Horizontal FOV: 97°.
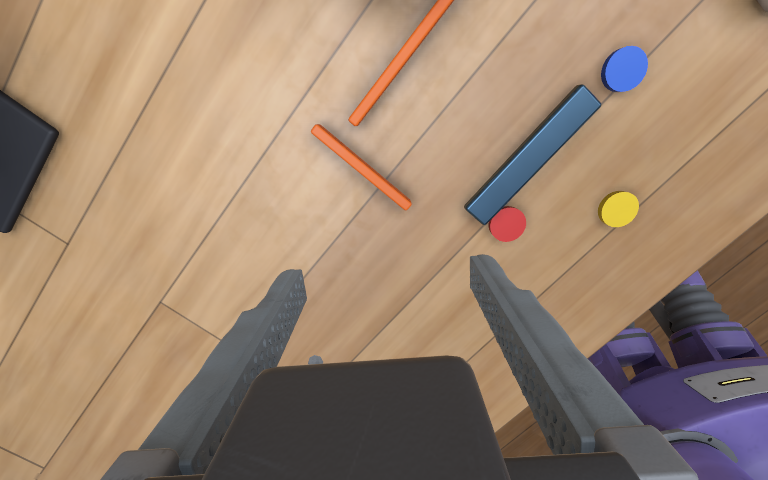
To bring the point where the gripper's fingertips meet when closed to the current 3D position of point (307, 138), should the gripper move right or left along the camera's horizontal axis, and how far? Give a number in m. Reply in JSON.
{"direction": "left", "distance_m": 0.090}

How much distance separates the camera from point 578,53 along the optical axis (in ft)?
1.196

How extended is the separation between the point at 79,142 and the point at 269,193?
0.222 m

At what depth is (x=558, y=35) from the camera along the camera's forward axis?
359mm

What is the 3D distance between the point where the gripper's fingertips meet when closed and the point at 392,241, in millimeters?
268

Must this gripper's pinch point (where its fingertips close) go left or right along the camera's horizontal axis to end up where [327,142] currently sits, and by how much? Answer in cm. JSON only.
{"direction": "left", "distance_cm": 6.3}

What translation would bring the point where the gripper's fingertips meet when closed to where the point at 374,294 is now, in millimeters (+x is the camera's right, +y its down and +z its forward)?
(-14, 55, 292)

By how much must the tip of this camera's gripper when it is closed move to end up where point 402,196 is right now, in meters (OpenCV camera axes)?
(0.020, -0.069, 0.227)

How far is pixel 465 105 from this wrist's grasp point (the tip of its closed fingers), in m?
0.287

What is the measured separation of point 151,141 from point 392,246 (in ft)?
1.014

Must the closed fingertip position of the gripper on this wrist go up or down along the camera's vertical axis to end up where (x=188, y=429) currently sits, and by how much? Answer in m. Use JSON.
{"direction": "down", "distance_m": 0.025}

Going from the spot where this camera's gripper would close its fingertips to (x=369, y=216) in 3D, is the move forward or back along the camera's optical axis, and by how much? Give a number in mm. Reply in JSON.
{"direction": "forward", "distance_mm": 257}

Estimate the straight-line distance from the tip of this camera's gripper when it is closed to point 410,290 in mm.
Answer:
296

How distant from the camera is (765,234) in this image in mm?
1213

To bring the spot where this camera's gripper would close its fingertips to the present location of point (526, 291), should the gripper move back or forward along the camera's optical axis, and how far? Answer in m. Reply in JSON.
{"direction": "back", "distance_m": 0.042}

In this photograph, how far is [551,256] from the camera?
441 millimetres

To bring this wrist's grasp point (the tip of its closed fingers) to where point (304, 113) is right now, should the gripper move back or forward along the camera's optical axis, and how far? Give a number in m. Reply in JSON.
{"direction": "forward", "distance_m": 0.217}

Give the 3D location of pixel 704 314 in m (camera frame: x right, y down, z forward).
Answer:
(0.631, 0.147, 0.671)

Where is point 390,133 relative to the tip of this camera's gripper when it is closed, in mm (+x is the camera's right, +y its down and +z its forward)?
(6, -141, 224)

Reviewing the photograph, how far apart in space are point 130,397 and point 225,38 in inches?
20.74
